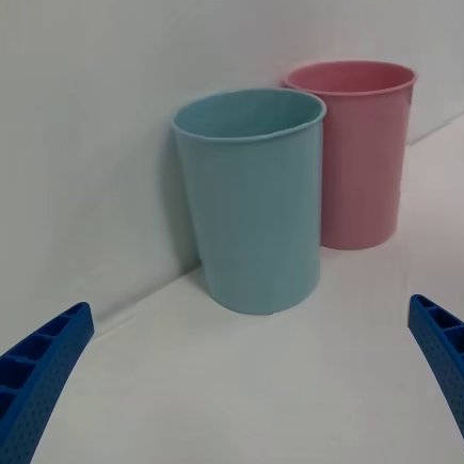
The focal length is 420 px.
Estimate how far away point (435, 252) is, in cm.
56.9
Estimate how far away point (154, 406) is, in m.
0.404
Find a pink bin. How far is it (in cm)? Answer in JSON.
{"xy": [362, 160], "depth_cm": 51.2}
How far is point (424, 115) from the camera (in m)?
0.851
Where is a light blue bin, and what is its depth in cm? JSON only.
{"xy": [256, 212], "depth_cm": 42.2}
